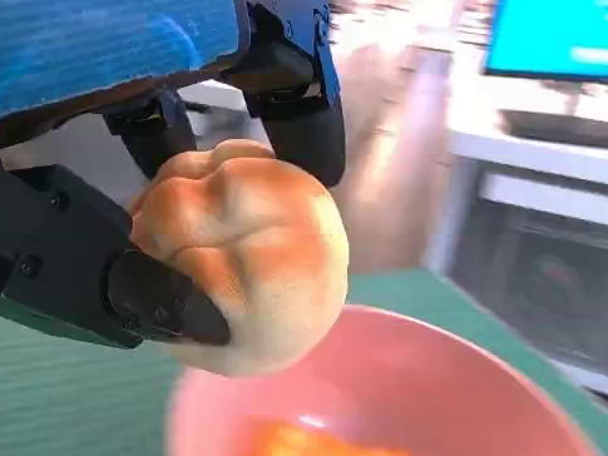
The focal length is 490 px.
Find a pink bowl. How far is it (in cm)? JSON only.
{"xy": [390, 381], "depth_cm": 31.5}
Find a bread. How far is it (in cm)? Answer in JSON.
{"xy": [272, 263], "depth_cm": 13.2}
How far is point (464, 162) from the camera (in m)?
1.152
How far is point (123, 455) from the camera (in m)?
0.308
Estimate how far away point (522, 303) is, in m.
1.258
